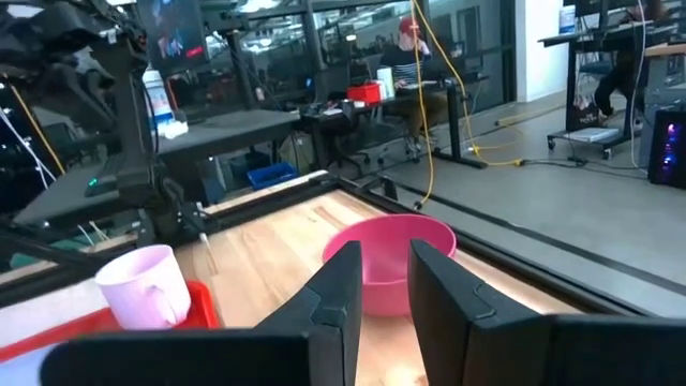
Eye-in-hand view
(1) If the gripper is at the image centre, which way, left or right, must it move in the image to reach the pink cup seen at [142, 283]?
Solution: Left.
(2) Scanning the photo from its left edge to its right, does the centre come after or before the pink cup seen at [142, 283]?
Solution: After.
